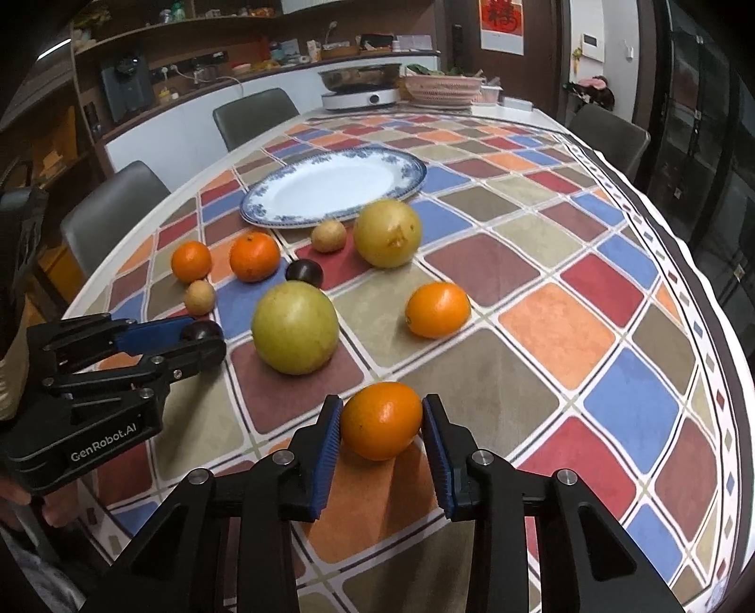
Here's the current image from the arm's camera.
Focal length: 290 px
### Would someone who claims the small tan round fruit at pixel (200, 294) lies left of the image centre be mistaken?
no

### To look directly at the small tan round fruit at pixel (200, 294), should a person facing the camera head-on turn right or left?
right

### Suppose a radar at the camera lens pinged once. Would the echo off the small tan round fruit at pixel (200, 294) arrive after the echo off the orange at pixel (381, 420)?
yes

